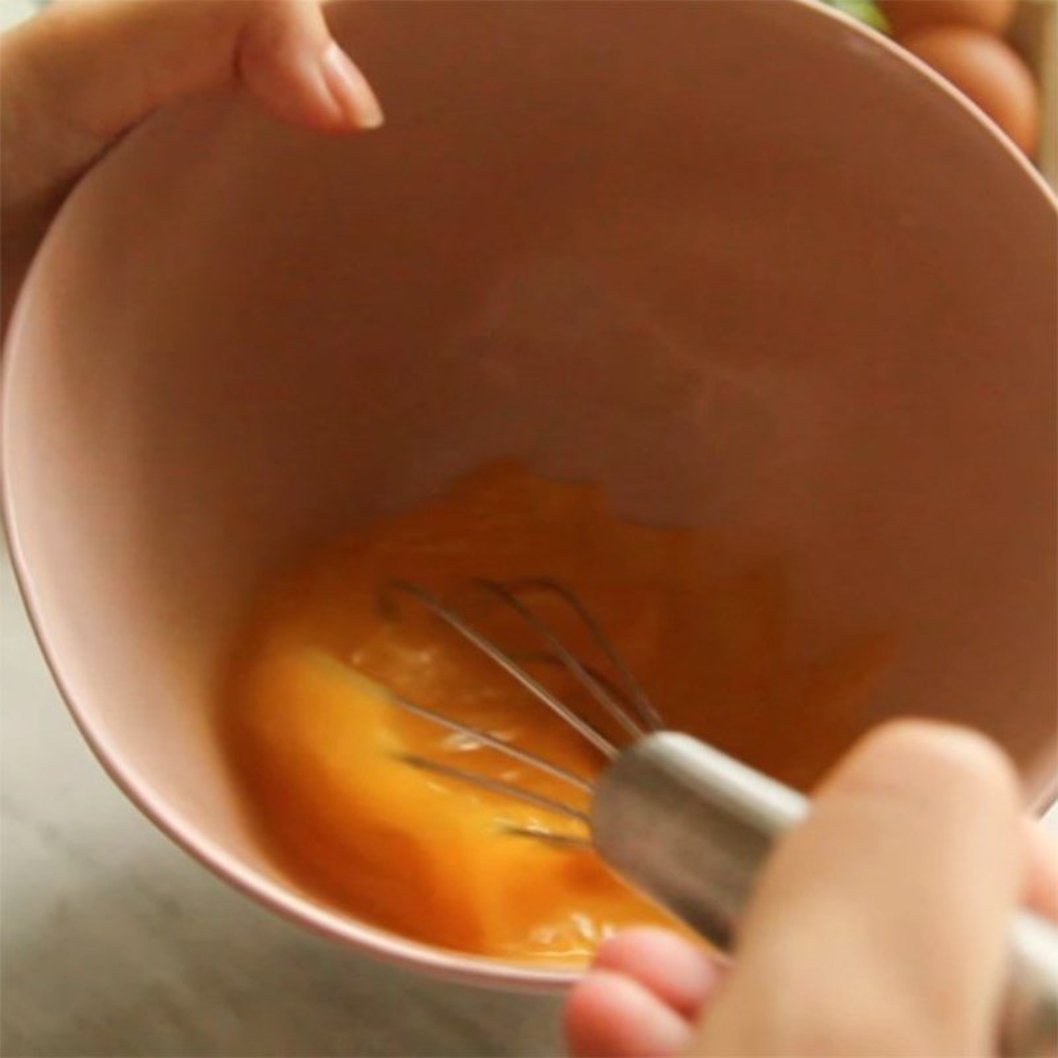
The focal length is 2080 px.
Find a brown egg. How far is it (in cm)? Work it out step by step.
Pixel: (984, 76)
Edge pixels: (930, 28), (1038, 124)
Apparent size = √((1038 − 930)² + (124 − 28)²) = 144 px
Real size ≈ 4.4 cm
Distance from the camera = focal length × real size / apparent size = 2080 × 4.4 / 144 = 63.6 cm
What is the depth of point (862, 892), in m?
0.32
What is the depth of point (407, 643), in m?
0.55
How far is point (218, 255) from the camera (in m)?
0.48
